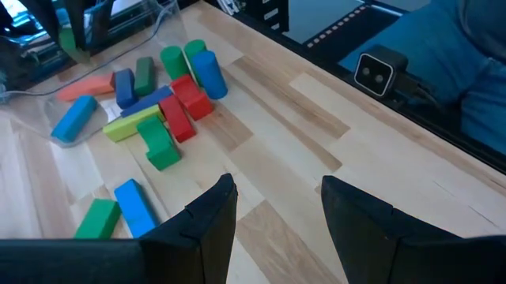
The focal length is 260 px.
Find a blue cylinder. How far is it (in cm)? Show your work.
Pixel: (208, 72)
Edges: (200, 52), (217, 98)
Size in pixels = √((217 - 200)² + (98 - 52)²) = 49 px
Actual size ≈ 6.5 cm
Distance from the camera = focal length · actual size / size in pixels = 260 · 6.5 / 49 = 34.5 cm
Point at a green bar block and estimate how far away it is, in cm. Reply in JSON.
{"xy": [97, 226], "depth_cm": 25.9}
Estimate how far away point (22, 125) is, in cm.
38.0
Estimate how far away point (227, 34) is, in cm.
44.9
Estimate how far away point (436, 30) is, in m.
0.600
